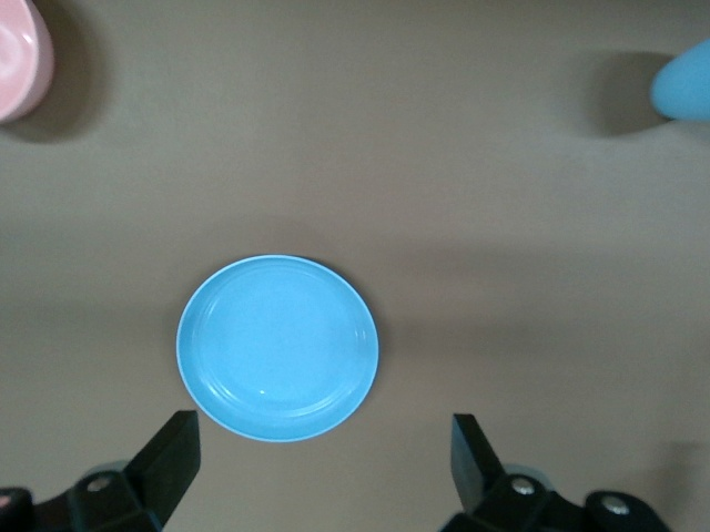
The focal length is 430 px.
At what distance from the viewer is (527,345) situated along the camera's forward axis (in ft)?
1.502

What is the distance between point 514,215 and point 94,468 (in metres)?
0.524

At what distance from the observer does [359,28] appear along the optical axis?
0.385 m

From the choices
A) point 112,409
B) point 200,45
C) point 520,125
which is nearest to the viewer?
point 200,45

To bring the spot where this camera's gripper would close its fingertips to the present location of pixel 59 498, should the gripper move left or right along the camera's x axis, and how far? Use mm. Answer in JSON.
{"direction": "left", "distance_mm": 63}

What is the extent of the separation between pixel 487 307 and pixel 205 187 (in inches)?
12.06

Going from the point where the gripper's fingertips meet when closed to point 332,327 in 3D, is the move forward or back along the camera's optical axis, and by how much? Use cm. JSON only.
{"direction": "forward", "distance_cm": 27.6}

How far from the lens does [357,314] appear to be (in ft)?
1.418

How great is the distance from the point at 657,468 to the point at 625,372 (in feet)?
0.440

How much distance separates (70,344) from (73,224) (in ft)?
0.409

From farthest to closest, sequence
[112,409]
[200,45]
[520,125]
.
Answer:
[112,409], [520,125], [200,45]

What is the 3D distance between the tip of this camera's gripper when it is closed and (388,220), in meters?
0.283

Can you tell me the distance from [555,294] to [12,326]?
0.556 metres

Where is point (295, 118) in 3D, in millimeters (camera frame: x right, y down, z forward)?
(-58, -140, 399)

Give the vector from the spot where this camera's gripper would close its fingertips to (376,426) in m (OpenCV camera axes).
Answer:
(0.031, 0.115, 0.307)

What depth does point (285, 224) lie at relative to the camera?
420 mm

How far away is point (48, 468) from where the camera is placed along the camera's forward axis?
46.5 cm

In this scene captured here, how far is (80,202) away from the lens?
16.02 inches

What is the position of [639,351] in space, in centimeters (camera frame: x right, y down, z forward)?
(30.8, 9.2, 46.5)

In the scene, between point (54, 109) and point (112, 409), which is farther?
point (112, 409)

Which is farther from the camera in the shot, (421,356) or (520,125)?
(421,356)

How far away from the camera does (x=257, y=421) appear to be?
453 millimetres

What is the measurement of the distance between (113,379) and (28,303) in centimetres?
11.2

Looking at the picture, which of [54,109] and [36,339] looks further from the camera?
[36,339]

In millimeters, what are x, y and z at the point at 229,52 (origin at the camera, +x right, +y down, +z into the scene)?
(-116, -194, 385)

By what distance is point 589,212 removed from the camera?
430mm

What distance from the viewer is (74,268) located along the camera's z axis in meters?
0.420
